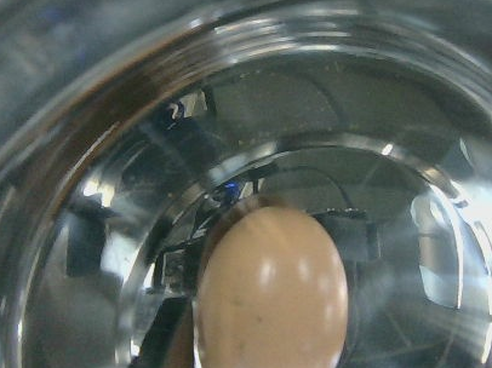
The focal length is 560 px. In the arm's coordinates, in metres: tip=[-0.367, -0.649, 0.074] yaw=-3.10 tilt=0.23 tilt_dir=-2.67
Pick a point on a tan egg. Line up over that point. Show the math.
Tan egg: at (272, 289)
Where the gripper would land: (327, 292)
Gap right in the image: about -0.018 m
Gap up in the image: about 0.002 m
Image right, in the arm's axes = (cos(yaw), sin(yaw)) = (cos(-3.10), sin(-3.10)) = (-0.999, -0.042)
Image up, in the arm's axes = (-sin(yaw), cos(yaw)) = (0.042, -0.999)
Move = gap right * image right + gap up * image up = -0.018 * (-0.999, -0.042) + 0.002 * (0.042, -0.999) = (0.018, -0.001) m
Goal = tip + move = (-0.367, -0.649) + (0.018, -0.001) = (-0.349, -0.650) m
Distance to move = sqrt(0.018^2 + (-0.001)^2) = 0.018 m
Already lined up (within 0.02 m)? 0.018 < 0.02, so yes
